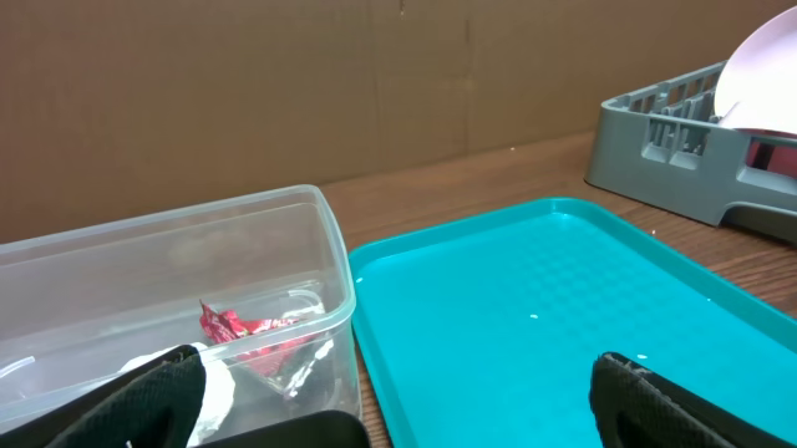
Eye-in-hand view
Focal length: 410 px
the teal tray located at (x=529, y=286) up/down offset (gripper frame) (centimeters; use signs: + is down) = 14.2
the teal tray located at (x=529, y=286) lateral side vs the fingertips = right
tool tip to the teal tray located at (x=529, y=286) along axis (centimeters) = 23.9
